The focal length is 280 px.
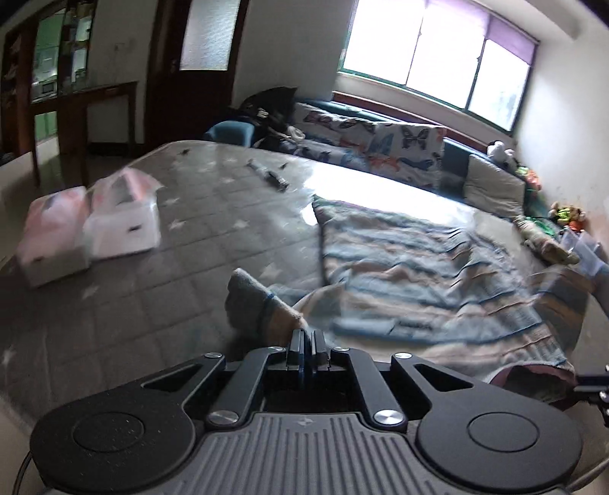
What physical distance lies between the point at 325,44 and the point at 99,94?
5.918 feet

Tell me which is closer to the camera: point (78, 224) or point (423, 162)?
point (78, 224)

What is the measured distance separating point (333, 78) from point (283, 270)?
6.746 feet

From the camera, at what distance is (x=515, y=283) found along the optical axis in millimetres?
380

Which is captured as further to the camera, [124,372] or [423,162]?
[423,162]

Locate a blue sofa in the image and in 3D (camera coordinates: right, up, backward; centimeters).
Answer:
[455,152], at (114.6, 90.0, -185.9)

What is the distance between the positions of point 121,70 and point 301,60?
1.66m

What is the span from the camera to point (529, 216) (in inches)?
71.96

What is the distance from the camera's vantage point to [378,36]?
2028mm

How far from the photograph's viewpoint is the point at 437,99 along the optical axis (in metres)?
2.32

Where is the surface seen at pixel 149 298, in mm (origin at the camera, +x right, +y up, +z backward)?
(-152, -29, -244)

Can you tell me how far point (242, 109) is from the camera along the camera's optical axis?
4.963 feet

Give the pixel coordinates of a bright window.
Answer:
(430, 45)

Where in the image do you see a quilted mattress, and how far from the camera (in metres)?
(160, 274), 0.272 metres

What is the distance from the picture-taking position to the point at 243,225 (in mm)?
371

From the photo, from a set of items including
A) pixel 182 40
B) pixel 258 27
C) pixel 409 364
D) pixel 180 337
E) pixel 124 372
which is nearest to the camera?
pixel 409 364

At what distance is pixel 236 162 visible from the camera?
0.56 metres

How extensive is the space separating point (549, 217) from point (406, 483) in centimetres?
254.7

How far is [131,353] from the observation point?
196 millimetres

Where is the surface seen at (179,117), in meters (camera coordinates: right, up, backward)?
(-1.160, 1.373, -2.131)
